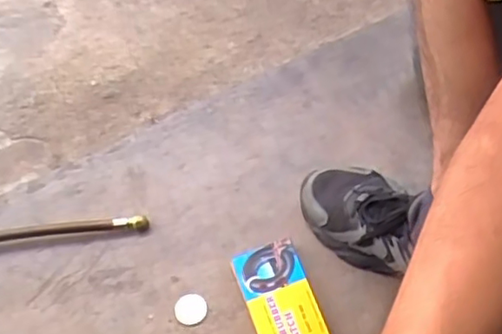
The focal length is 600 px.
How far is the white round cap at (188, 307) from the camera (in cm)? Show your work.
Opposite edges: (173, 309), (208, 309)
True size: about 3.9 cm
Size in the image = 208 - 173 = 35 px
Distance = focal length * true size / size in the image = 600 * 3.9 / 35 = 66.9 cm
